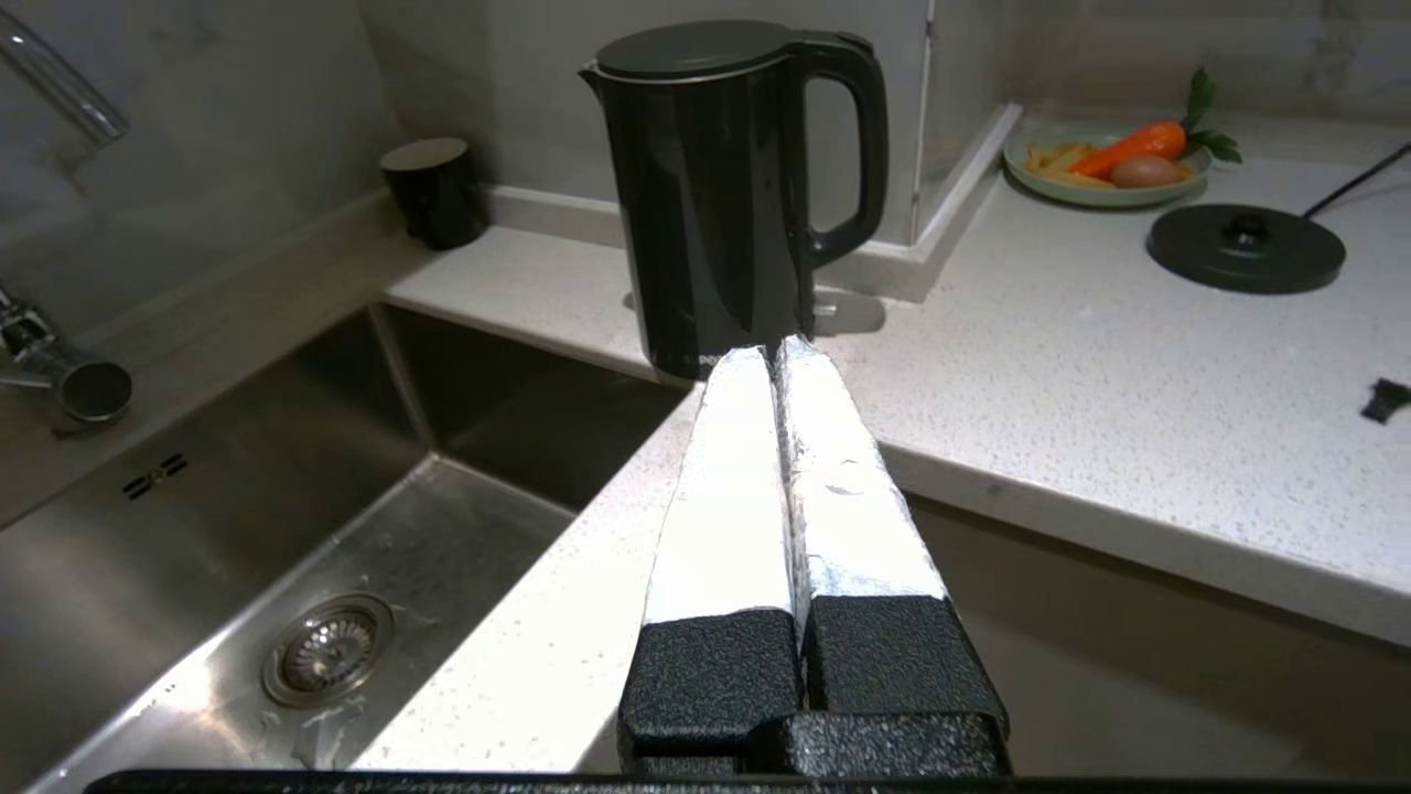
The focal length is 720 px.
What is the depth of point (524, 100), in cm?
71.1
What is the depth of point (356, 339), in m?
0.724
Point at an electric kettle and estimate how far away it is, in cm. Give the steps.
Location: (722, 210)
Edge pixels: (620, 217), (889, 154)
Size in the image = √((889 - 620)² + (217 - 154)²) = 276 px
Actual size ≈ 18.9 cm
Depth = focal length × actual size / size in the image = 720 × 18.9 / 276 = 49.3 cm
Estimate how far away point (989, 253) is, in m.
0.655
